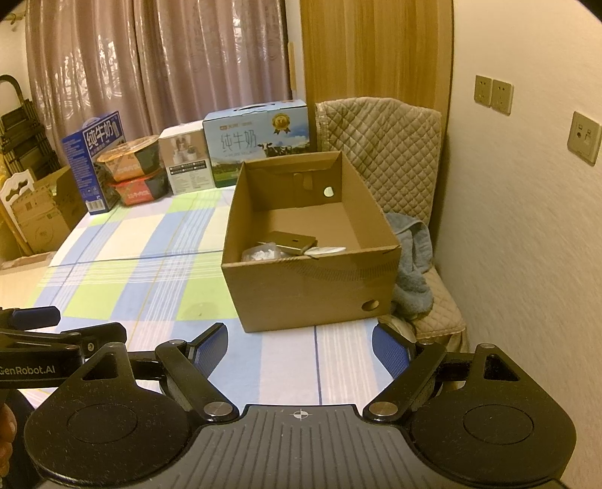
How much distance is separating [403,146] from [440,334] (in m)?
0.59

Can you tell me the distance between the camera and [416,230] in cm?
89.1

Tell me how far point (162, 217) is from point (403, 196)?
746 mm

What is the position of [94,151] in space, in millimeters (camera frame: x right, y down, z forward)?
(-604, -319, 610)

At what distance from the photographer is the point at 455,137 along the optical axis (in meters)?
0.79

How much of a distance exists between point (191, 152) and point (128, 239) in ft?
0.92

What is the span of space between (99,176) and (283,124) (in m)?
0.56

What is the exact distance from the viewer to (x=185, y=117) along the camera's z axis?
143.2cm

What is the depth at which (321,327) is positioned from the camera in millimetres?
387

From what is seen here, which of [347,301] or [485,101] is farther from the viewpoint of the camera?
[485,101]

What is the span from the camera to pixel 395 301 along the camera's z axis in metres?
0.77

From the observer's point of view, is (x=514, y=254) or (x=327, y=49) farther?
(x=327, y=49)

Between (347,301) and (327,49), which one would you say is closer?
(347,301)

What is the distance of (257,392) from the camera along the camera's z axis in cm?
31.8

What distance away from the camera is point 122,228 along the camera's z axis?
2.096 feet

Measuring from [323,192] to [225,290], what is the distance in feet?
1.01

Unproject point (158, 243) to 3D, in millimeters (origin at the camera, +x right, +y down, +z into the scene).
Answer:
(-321, -37, 575)

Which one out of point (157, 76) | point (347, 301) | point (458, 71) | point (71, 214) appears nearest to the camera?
point (347, 301)

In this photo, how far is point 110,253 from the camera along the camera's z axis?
22.15 inches

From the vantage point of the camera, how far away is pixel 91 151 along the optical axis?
0.60 meters

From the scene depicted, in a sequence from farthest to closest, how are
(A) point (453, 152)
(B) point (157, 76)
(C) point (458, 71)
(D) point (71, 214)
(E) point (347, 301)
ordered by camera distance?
(B) point (157, 76), (D) point (71, 214), (A) point (453, 152), (C) point (458, 71), (E) point (347, 301)

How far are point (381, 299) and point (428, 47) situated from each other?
0.83 metres

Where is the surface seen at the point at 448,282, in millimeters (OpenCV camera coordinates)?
(567, 86, 977)
